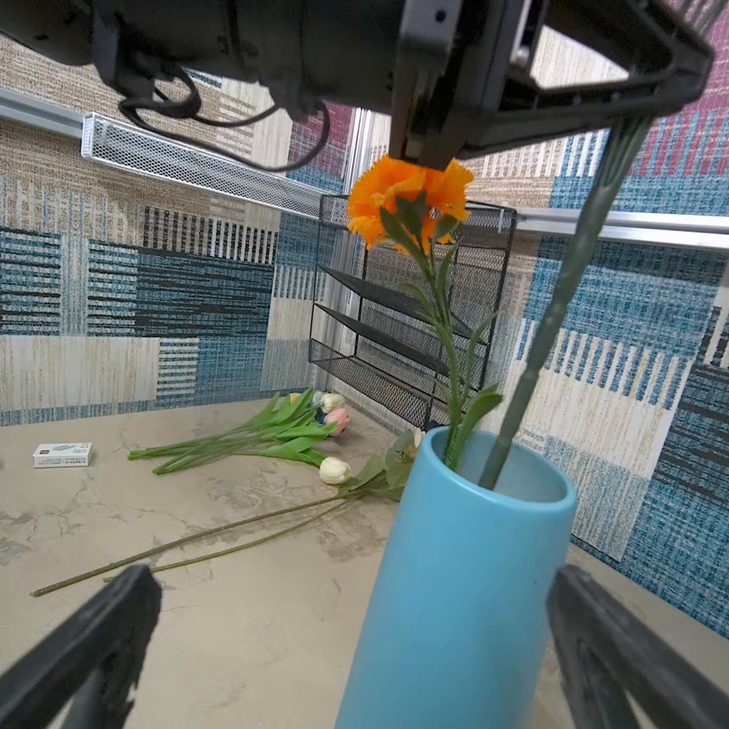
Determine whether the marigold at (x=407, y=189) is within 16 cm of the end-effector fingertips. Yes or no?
No.
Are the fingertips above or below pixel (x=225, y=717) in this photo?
Above.
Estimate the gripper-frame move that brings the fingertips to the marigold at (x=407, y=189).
3.5 cm to the right, 6.2 cm up and 19.4 cm forward.
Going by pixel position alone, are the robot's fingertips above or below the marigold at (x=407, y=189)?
Below.
